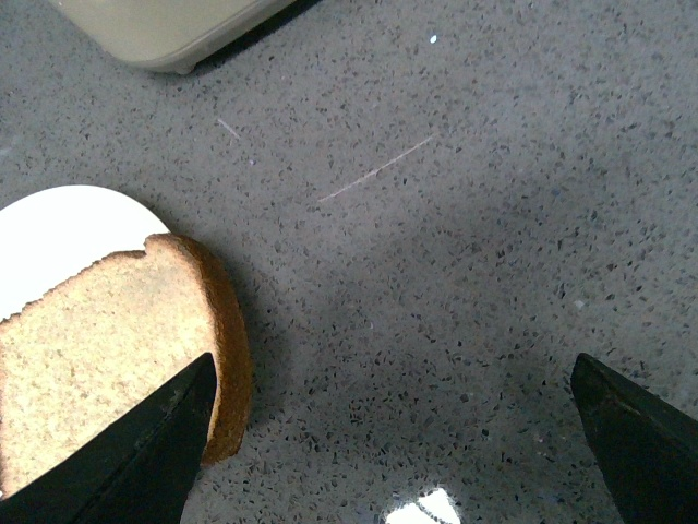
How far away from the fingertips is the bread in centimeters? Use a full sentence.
Right now, the bread is 13.8 cm from the gripper tips.

